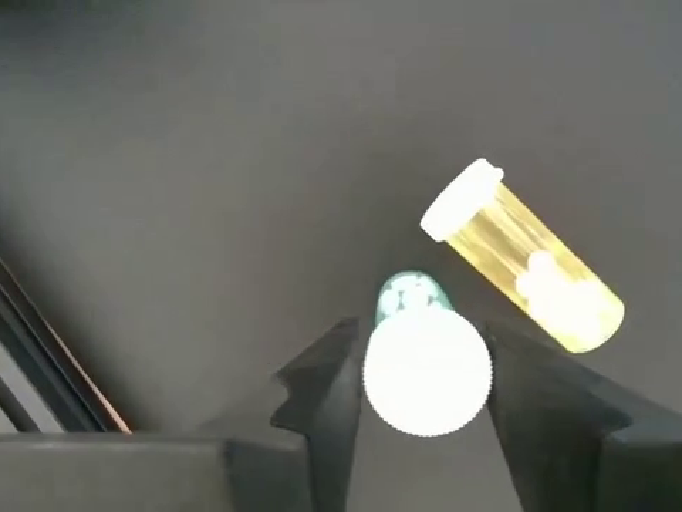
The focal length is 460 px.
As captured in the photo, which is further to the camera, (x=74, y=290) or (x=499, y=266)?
(x=74, y=290)

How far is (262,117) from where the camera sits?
0.141 meters

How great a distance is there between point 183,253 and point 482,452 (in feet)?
0.389

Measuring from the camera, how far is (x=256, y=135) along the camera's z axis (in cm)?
14.2

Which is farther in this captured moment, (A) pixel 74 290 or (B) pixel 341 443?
(A) pixel 74 290

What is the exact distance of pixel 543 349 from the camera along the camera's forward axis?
0.082 meters

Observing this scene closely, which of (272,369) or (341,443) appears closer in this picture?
(341,443)

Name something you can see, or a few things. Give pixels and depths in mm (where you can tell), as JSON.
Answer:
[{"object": "small upright teal bottle", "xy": [412, 296], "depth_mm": 120}, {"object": "yellow bottle", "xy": [529, 263]}]

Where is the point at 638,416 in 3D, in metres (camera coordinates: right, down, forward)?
(0.039, 0.021, 0.057)

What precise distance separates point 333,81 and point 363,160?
0.025m

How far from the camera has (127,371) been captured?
156 mm

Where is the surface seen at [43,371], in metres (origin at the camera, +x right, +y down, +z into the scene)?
(-0.093, 0.036, 0.150)

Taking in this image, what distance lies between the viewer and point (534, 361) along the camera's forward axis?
75mm

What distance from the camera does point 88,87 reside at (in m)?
0.144

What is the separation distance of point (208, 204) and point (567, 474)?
12.1cm

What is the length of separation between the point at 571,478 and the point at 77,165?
15.4cm

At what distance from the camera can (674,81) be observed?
13.0cm

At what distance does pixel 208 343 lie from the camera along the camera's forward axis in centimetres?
15.3
